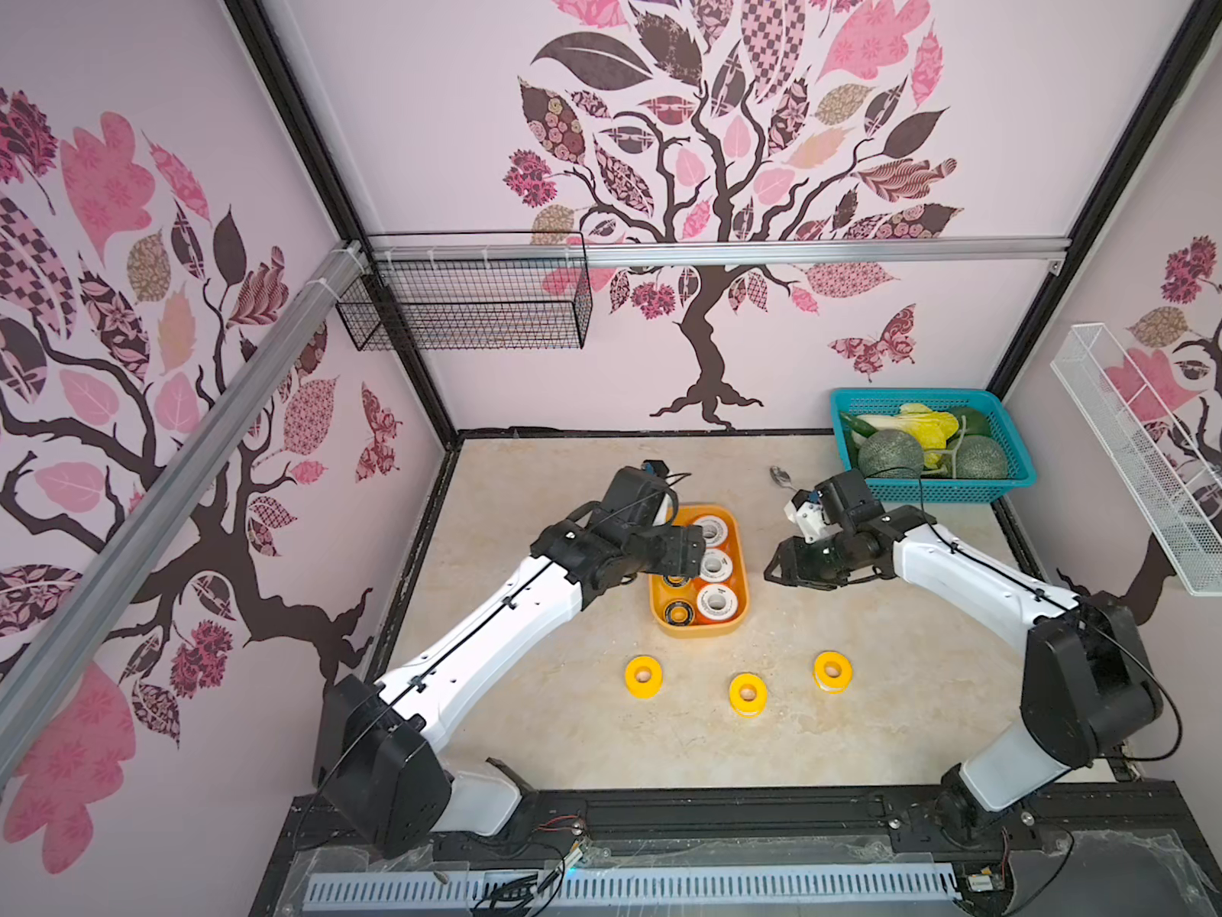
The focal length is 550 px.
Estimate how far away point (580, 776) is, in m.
0.801
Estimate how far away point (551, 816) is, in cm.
75.0
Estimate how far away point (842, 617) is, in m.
0.952
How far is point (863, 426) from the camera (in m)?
1.123
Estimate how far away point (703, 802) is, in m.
0.787
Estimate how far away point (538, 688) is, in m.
0.878
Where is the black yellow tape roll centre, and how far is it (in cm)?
(681, 612), 94.4 cm
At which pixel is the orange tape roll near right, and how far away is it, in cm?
(715, 602), 92.9 cm
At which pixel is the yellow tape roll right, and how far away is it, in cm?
(832, 670), 88.8 cm
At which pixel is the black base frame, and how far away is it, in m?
(1081, 845), 0.735 m
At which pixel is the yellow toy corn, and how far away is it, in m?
(933, 430), 1.109 m
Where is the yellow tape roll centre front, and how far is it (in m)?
(754, 707), 0.848 m
